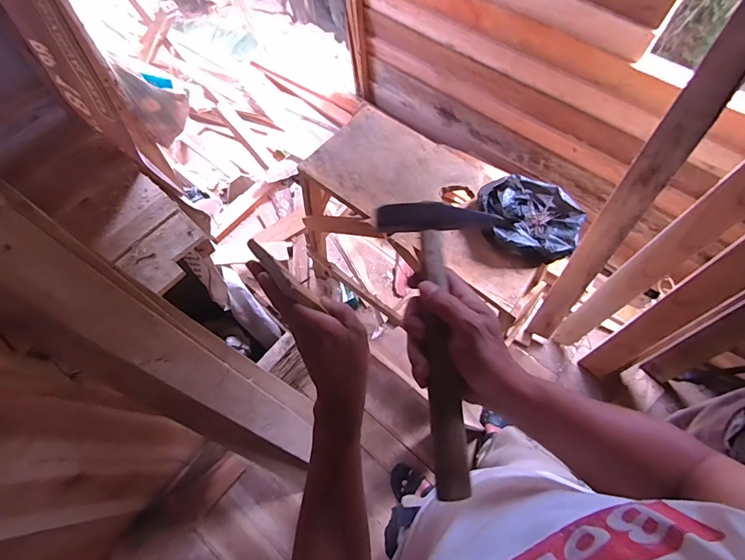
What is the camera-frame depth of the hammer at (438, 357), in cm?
35.3
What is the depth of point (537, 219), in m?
0.921
